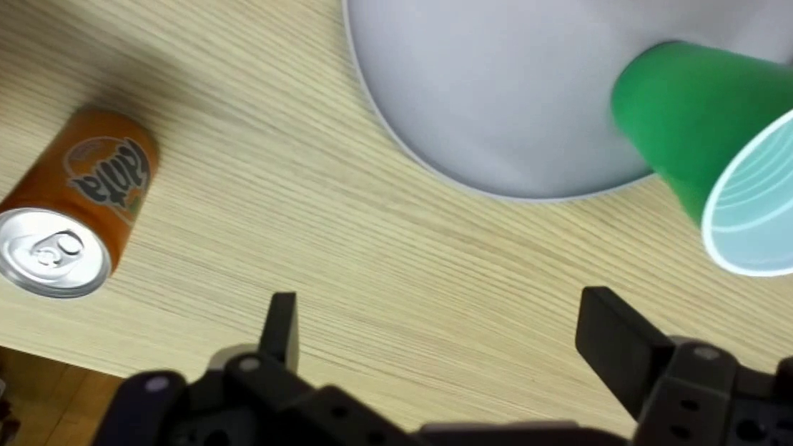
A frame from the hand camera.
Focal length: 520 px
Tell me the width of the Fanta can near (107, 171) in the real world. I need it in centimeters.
About 5.6 centimeters
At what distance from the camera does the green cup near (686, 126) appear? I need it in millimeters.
About 239 millimeters
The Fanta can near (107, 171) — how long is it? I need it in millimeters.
About 111 millimeters
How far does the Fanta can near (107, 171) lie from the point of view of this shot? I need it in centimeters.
About 26.0 centimeters
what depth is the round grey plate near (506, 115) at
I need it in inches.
About 12.4 inches
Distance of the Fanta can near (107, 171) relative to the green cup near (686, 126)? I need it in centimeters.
About 27.5 centimeters
